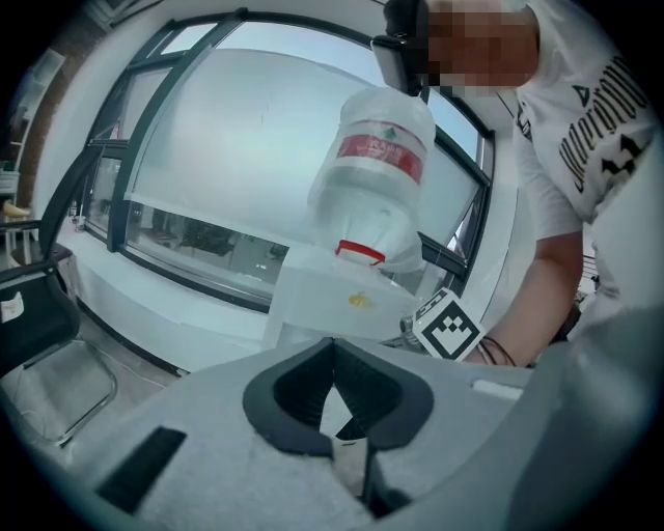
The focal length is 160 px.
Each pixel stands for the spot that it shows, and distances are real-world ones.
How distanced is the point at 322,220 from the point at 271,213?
0.57 m

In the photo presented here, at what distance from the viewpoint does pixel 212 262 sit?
83.1cm

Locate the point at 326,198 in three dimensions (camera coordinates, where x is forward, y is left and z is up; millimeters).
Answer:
(312, 4, 130)

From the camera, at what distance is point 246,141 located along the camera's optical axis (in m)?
0.68

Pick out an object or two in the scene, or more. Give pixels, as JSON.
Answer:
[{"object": "dispenser", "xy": [334, 302]}, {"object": "upturned water bottle", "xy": [379, 172]}]

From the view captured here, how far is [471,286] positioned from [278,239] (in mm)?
1408

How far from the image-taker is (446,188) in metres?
0.98

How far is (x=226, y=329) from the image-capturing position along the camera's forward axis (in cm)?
59.6

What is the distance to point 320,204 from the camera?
0.32 meters

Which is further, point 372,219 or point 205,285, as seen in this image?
point 205,285

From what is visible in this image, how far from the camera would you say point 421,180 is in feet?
1.00

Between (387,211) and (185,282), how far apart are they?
3.297 ft

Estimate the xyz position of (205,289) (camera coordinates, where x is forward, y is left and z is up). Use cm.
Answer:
(72.4, 65.8, -15.1)

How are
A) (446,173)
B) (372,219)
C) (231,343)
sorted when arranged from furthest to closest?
(446,173) > (231,343) > (372,219)

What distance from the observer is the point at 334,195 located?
303mm

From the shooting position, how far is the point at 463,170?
938 mm

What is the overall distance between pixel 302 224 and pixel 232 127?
70.9cm
